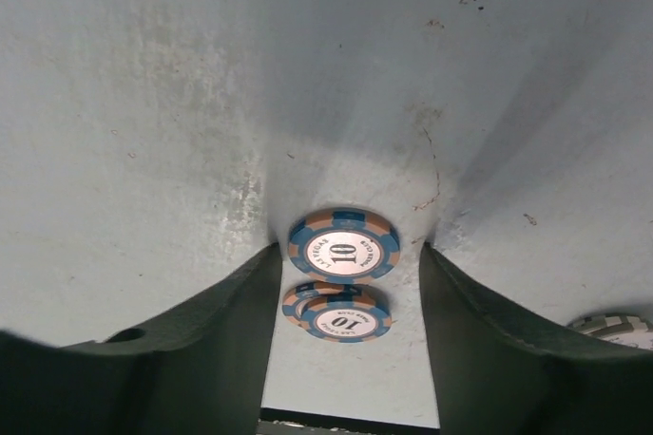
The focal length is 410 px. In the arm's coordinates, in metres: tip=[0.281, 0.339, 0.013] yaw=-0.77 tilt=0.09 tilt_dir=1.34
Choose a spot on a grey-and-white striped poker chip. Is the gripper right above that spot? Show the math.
Grey-and-white striped poker chip: at (617, 328)
Going straight down, the gripper lands at: (348, 253)
Offset right in the picture ≈ 0.116 m
Offset up in the picture ≈ -0.042 m
Picture right, in the arm's axes = (cos(yaw), sin(yaw)) = (cos(-0.77), sin(-0.77)) = (0.718, -0.696)
Picture up, in the arm's axes = (-sin(yaw), cos(yaw)) = (0.696, 0.718)
Move = offset right × picture right + offset up × picture up = 0.116 × (0.718, -0.696) + (-0.042) × (0.696, 0.718) = (0.054, -0.111) m
Target = tip + move = (0.281, 0.339) + (0.054, -0.111) = (0.335, 0.228) m
Distance to move = √(0.054² + (-0.111)²) = 0.123 m
Lined up (within 0.02 m)? 0.123 ≥ 0.02, so no
